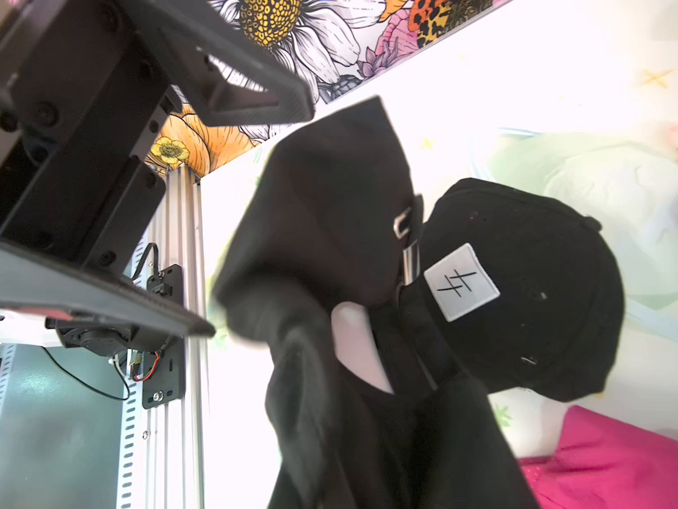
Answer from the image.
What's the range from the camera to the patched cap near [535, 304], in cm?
~26.9 cm

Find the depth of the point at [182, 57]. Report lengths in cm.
~11.4 cm

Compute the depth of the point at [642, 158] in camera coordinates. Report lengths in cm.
~30.9 cm

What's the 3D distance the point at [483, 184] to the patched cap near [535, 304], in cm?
~12.3 cm

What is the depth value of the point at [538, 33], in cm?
~39.6 cm

